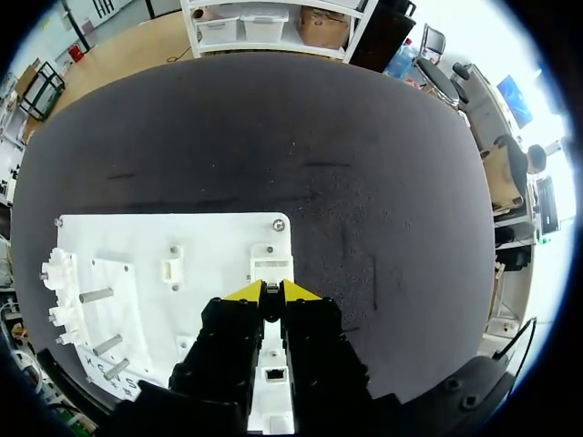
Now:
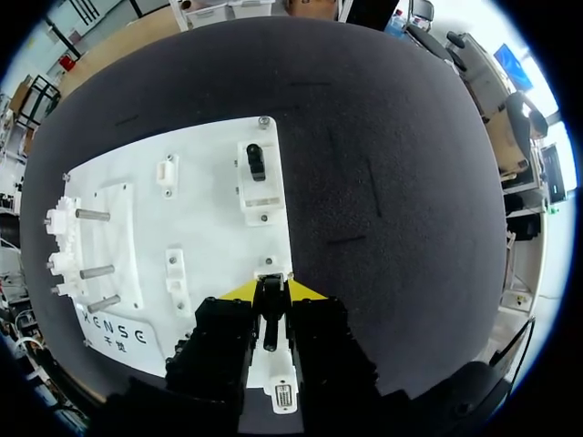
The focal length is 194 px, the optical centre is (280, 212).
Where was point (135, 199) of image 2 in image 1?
[138, 281]
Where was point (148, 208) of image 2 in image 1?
[154, 294]
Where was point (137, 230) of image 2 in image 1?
[143, 311]
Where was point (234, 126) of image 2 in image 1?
[245, 221]
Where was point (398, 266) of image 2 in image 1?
[385, 345]
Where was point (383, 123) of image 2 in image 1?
[395, 213]
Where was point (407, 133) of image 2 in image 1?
[416, 220]
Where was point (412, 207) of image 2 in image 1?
[406, 295]
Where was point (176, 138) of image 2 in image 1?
[179, 224]
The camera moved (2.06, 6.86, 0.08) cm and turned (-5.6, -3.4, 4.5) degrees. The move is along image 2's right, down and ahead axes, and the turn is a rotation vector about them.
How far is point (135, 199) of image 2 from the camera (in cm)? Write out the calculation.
Same point in image 1: (138, 281)
Lens distortion: too large to triangulate
Estimated depth ≈ 13.9 cm
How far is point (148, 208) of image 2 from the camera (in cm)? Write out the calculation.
Same point in image 1: (154, 294)
Lens distortion: too large to triangulate
Estimated depth ≈ 14.0 cm
